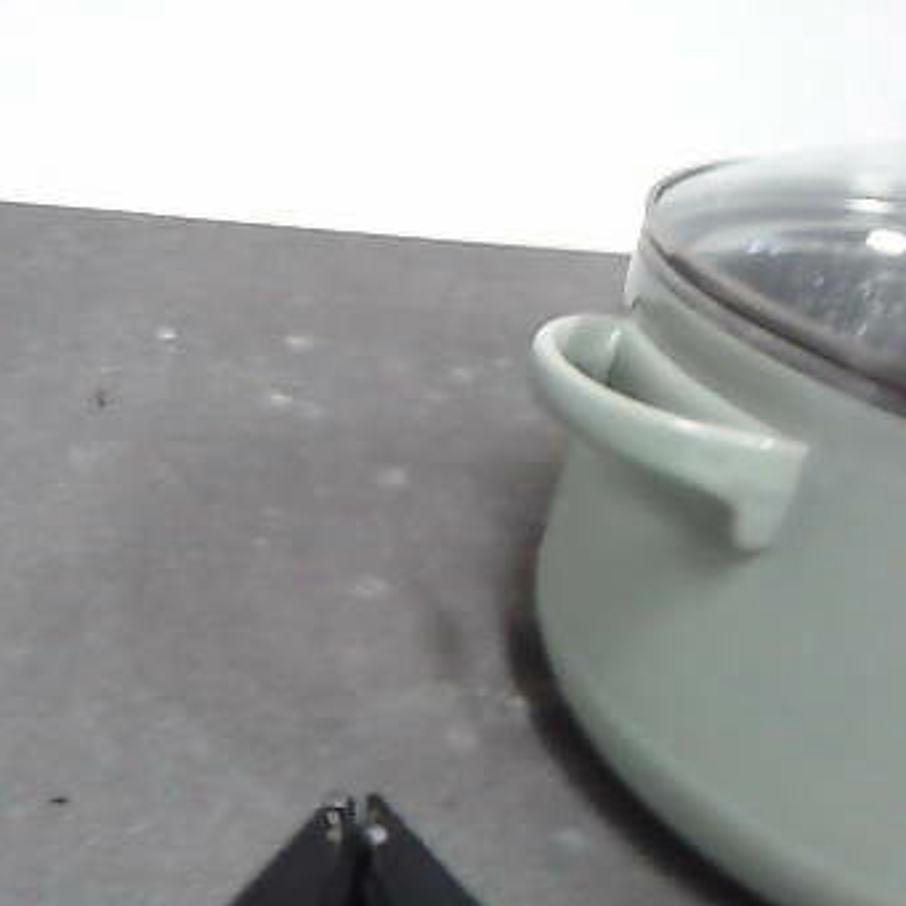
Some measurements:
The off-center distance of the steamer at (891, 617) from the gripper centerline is 104 millimetres right.
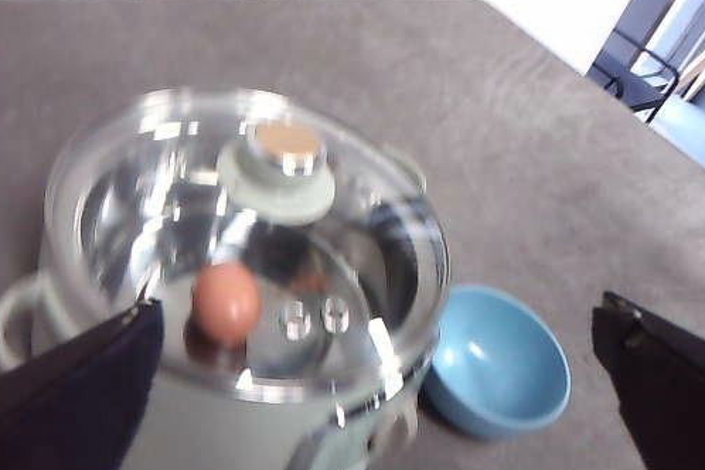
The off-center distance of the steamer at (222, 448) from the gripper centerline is 79 millimetres left.
